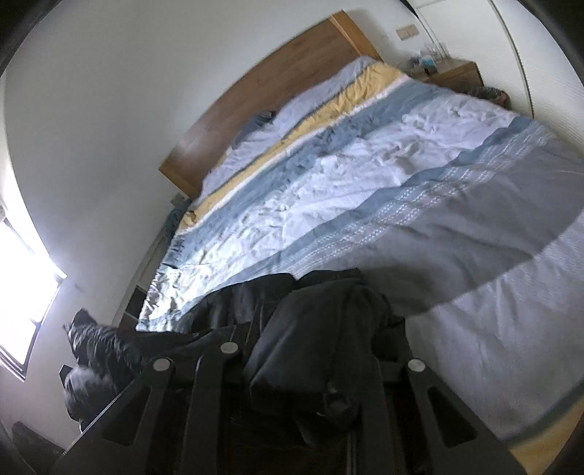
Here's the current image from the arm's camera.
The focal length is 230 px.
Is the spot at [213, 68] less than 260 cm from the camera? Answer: yes
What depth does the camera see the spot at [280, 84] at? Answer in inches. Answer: It's about 46 in away.
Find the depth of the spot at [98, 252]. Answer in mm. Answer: It's 1325 mm away.
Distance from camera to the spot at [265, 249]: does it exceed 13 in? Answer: yes
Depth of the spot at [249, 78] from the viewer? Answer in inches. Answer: It's about 45 in away.
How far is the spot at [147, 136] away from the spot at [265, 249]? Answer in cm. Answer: Just about 168 cm.
